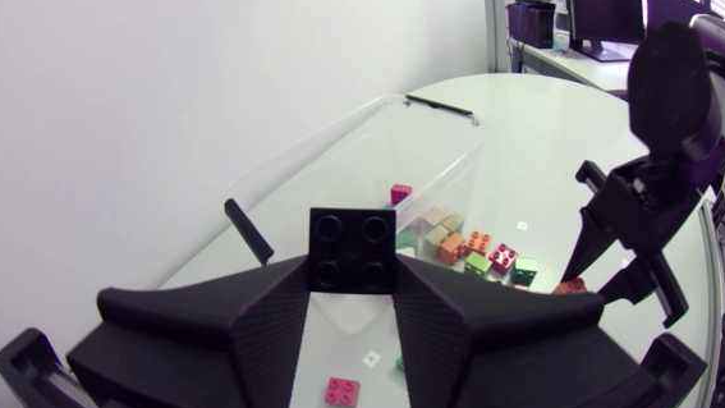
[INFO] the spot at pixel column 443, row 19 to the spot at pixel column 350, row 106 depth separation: 205 mm
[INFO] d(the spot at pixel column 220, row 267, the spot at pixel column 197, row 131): 240 mm
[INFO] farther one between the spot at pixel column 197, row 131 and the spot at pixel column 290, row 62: the spot at pixel column 290, row 62
